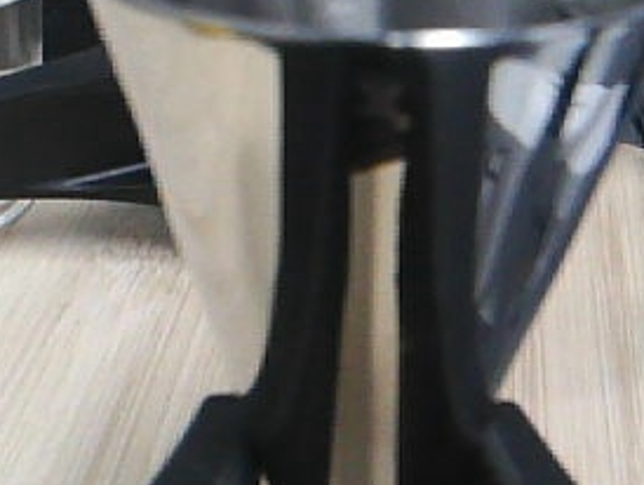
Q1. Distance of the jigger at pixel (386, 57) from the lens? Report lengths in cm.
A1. 7.0

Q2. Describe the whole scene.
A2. A shiny, tapered metal vessel fills much of the view, with black upright parts in front of it. It is seen over a light surface with a wood-like grain. Another dark object is partly visible on the left.

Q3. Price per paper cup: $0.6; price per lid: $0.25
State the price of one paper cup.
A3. One paper cup costs $0.6.

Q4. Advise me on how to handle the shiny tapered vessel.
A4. Grip it gently but firmly, since its polished surface could slip or get scratched.

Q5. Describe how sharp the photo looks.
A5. Blurry and low in detail.

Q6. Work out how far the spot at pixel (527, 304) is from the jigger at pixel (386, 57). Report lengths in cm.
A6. 3.3

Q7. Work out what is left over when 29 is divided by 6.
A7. The remainder is 5.

